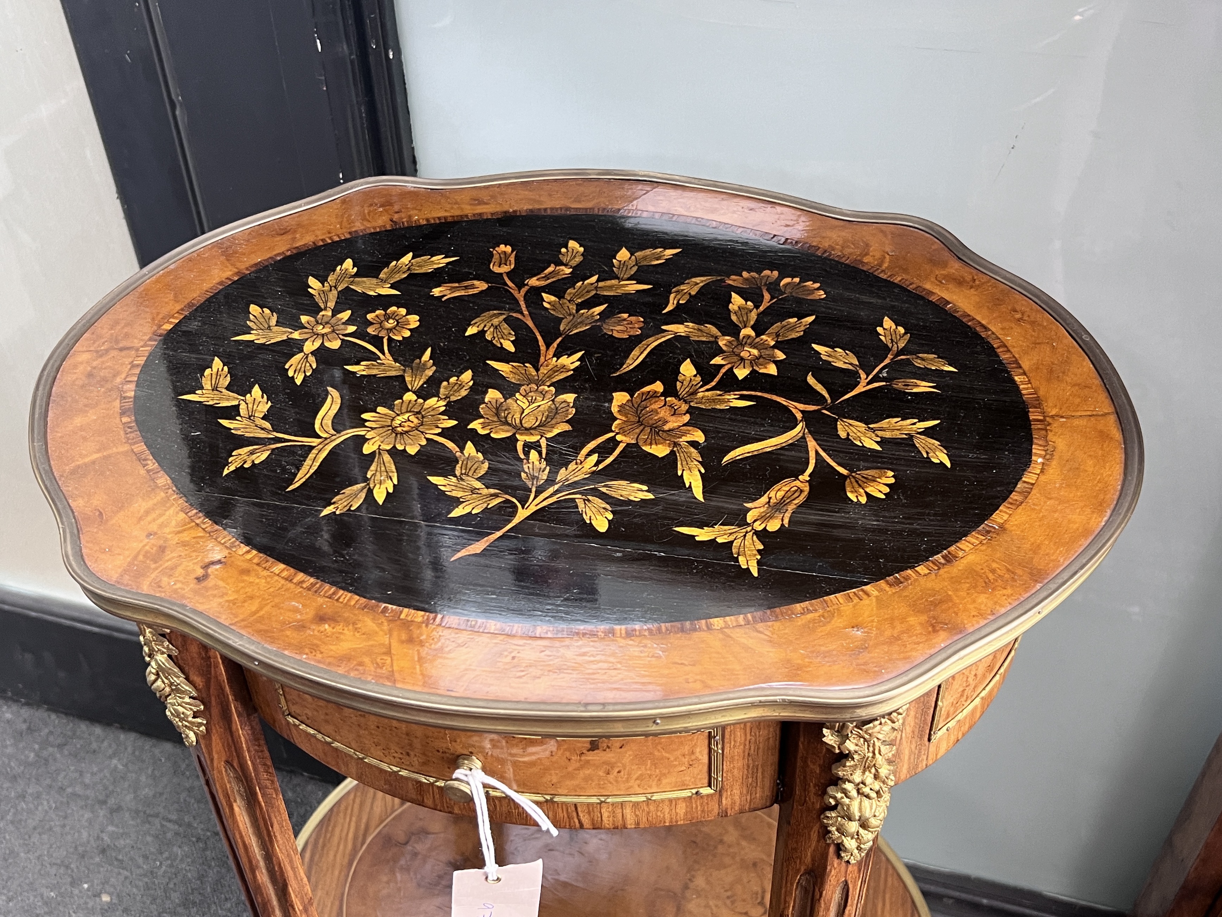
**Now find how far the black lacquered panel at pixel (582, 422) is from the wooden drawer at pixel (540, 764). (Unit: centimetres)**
16.3

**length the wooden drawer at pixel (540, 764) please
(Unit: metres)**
0.216

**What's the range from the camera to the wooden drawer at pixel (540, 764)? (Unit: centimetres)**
68.2

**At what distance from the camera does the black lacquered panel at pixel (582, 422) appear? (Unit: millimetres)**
758

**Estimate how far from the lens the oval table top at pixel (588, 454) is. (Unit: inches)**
29.1

